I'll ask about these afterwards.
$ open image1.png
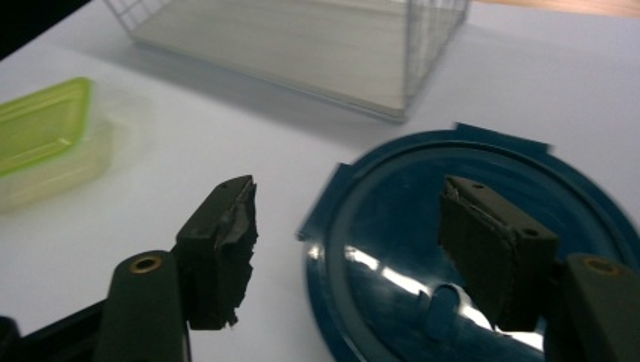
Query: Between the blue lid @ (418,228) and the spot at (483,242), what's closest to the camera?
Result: The spot at (483,242)
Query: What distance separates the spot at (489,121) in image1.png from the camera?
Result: Roughly 10.8 inches
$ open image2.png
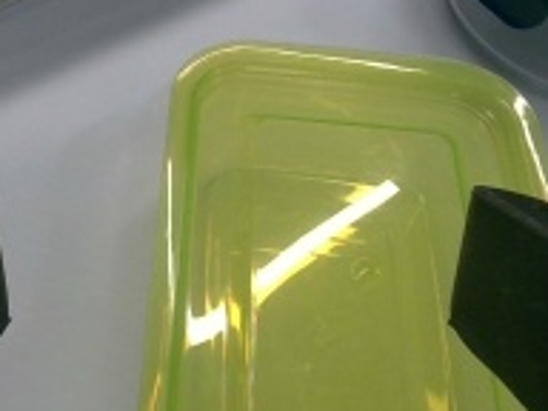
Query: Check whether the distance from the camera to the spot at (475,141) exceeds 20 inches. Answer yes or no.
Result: No
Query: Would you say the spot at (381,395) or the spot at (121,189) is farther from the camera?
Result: The spot at (121,189)
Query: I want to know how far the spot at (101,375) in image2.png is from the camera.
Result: Roughly 7.3 inches
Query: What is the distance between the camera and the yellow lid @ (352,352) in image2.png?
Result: Roughly 6.1 inches
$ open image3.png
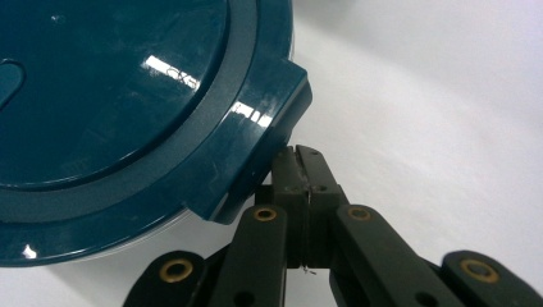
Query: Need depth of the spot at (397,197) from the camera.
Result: Roughly 5.5 inches
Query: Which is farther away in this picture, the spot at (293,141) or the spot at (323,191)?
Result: The spot at (293,141)
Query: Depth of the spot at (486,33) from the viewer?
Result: Roughly 6.2 inches
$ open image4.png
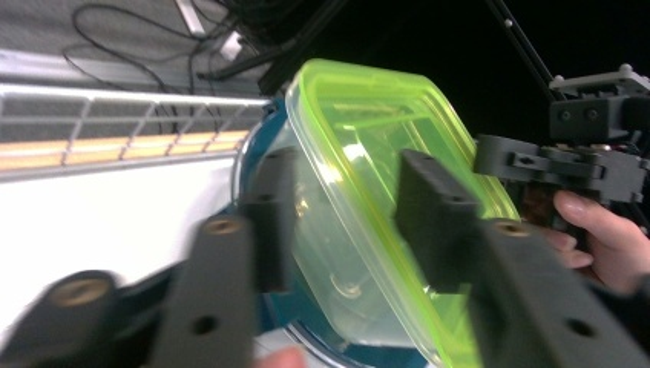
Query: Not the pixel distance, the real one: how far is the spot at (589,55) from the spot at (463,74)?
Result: Roughly 14.9 inches
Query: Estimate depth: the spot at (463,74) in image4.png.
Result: Roughly 49.8 inches
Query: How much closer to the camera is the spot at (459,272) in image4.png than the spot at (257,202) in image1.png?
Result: 7.1 inches
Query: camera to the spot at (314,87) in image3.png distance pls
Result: Roughly 6.2 inches
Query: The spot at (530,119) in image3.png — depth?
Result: Roughly 5.7 inches
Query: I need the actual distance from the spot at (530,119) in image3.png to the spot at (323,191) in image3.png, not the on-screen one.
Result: Roughly 5.6 inches
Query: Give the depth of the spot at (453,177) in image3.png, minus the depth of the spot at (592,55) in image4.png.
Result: -35.2 inches
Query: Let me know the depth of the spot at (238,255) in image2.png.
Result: Roughly 6.4 inches
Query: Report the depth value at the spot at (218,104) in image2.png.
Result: Roughly 7.3 inches
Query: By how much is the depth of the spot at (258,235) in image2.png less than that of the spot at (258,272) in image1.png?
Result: 2.8 inches
